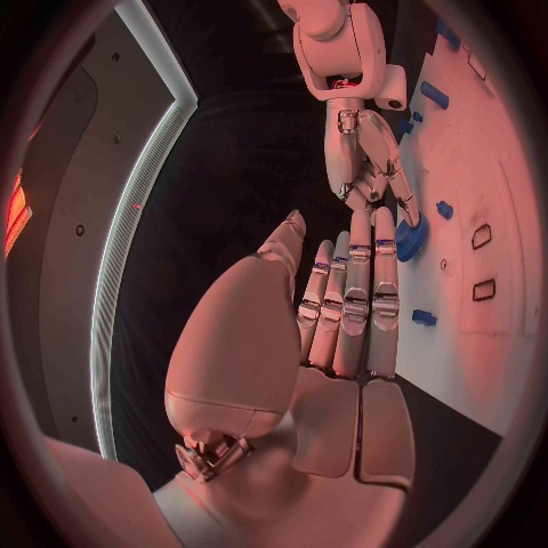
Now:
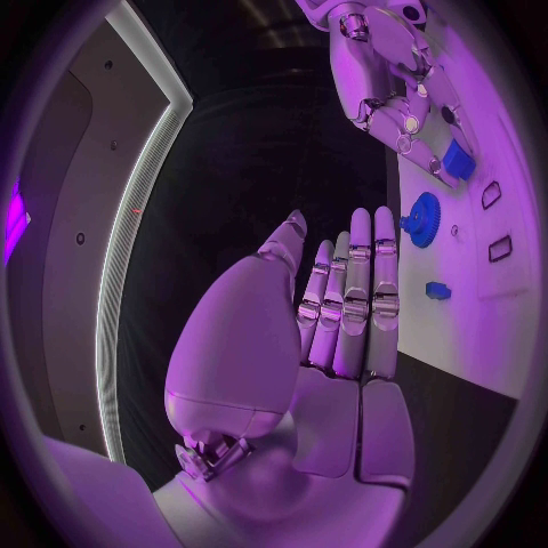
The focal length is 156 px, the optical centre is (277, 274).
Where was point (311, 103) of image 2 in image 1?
[314, 110]
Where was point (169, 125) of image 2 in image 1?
[173, 122]
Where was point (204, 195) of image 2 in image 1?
[205, 196]
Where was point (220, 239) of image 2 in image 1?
[220, 241]
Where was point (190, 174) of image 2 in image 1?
[191, 173]
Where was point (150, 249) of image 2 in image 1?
[149, 246]
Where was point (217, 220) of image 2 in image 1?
[217, 222]
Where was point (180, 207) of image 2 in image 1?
[181, 206]
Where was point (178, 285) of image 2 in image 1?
[176, 284]
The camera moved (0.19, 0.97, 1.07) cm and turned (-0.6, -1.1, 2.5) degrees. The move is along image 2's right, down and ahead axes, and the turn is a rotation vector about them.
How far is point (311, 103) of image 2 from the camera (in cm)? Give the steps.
Match in image 1: (314, 110)
Lens distortion: too large to triangulate
Depth by eye ≈ 67.2 cm
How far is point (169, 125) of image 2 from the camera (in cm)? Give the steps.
Match in image 1: (173, 122)
Lens distortion: too large to triangulate
Depth by eye ≈ 92.9 cm
